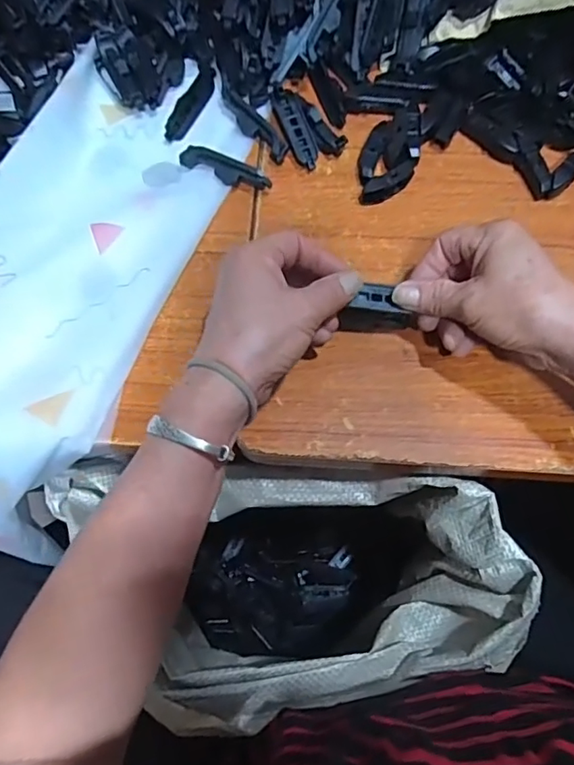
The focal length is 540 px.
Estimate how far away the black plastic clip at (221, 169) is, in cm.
42.5
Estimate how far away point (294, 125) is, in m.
0.43
